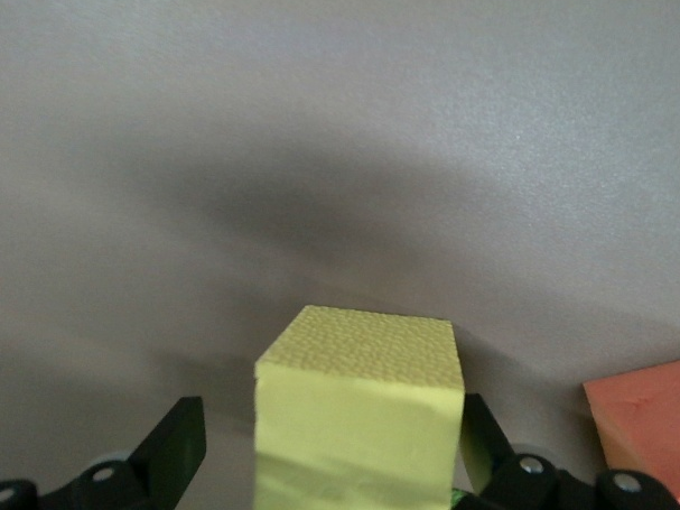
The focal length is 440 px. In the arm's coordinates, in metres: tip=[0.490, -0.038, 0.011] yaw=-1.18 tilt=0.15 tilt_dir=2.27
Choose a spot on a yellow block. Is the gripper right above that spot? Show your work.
Yellow block: at (359, 420)
Where the gripper would land: (332, 400)
Offset right in the picture ≈ 0.017 m
Offset up in the picture ≈ 0.022 m, ignoring height (the point only appears below the landing spot because of the viewpoint)
Picture right, in the arm's axes = (cos(yaw), sin(yaw)) = (cos(-1.18), sin(-1.18)) = (0.381, -0.925)
Picture up, in the arm's axes = (-sin(yaw), cos(yaw)) = (0.925, 0.381)
Move = offset right × picture right + offset up × picture up = 0.017 × (0.381, -0.925) + 0.022 × (0.925, 0.381) = (0.027, -0.007) m
Goal = tip + move = (0.490, -0.038) + (0.027, -0.007) = (0.517, -0.045) m
Length of the move = √(0.027² + (-0.007)²) = 0.028 m
Lined up (within 0.02 m)? 0.028 ≥ 0.02, so no
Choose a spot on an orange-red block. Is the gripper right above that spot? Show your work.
Orange-red block: at (661, 432)
Where the gripper would land: (332, 400)
Offset right in the picture ≈ 0.103 m
Offset up in the picture ≈ 0.008 m, ignoring height (the point only appears below the landing spot because of the viewpoint)
Picture right, in the arm's axes = (cos(yaw), sin(yaw)) = (cos(-1.18), sin(-1.18)) = (0.381, -0.925)
Picture up, in the arm's axes = (-sin(yaw), cos(yaw)) = (0.925, 0.381)
Move = offset right × picture right + offset up × picture up = 0.103 × (0.381, -0.925) + 0.008 × (0.925, 0.381) = (0.047, -0.092) m
Goal = tip + move = (0.490, -0.038) + (0.047, -0.092) = (0.537, -0.130) m
Length of the move = √(0.047² + (-0.092)²) = 0.103 m
Lined up (within 0.02 m)? 0.103 ≥ 0.02, so no
